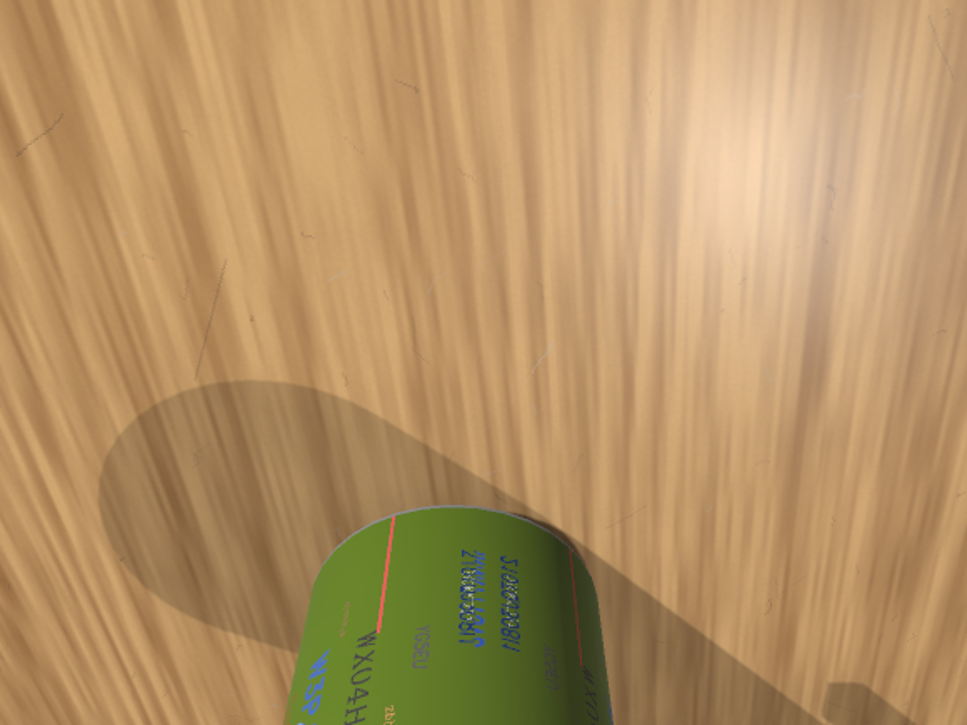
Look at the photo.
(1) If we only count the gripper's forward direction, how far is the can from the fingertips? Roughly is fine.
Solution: 7cm
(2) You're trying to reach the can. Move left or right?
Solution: left
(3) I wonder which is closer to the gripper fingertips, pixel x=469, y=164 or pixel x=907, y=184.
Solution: pixel x=469, y=164
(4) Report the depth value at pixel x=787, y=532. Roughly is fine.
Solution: 24cm
